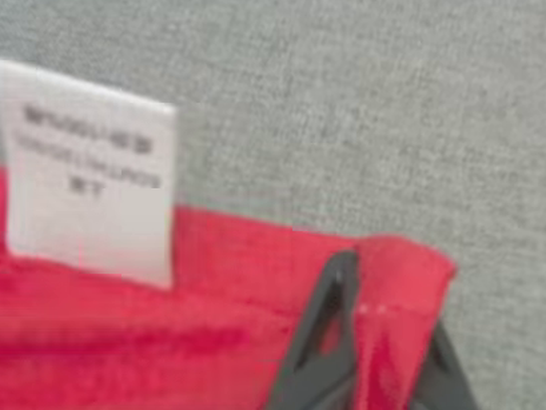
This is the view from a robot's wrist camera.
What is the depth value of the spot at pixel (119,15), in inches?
I'd estimate 6.2 in.
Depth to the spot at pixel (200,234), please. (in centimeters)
The camera is 11.8 cm from the spot at pixel (200,234).
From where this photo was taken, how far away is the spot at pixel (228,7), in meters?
Roughly 0.159 m from the viewpoint.
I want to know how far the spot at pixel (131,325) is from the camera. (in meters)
Depth: 0.108 m.
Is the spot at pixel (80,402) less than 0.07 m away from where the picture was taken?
No.
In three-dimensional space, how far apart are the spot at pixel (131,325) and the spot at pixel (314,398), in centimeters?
It's about 4.4 cm.
